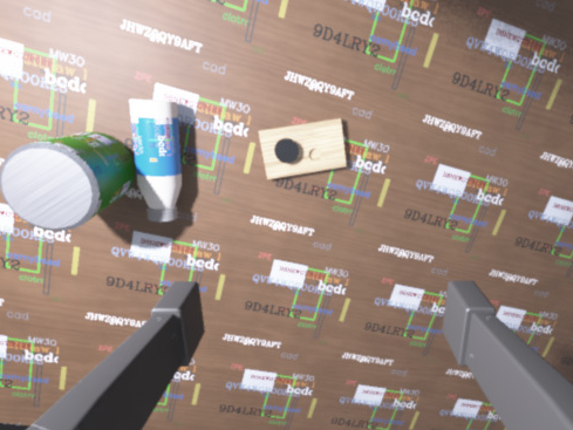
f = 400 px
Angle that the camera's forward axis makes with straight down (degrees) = 17
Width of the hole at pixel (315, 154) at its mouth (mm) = 14
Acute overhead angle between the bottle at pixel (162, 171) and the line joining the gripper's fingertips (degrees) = 87
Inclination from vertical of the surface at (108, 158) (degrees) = 0
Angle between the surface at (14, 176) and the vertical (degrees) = 90
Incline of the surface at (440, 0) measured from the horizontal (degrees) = 0
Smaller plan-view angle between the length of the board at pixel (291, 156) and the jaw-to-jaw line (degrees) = 8
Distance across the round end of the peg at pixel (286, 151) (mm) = 26
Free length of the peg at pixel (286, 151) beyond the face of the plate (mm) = 9
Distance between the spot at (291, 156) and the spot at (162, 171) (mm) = 132
